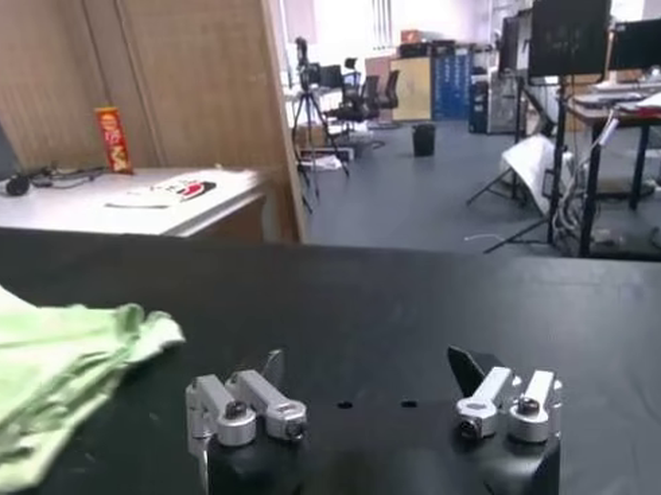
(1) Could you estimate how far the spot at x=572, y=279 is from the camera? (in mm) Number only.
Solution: 506
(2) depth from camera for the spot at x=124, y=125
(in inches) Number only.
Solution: 65.2
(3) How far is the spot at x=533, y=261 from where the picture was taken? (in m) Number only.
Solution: 0.555
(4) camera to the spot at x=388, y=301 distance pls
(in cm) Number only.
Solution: 50.7
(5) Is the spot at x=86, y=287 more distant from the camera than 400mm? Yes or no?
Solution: Yes.
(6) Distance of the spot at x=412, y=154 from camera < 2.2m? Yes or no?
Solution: No.
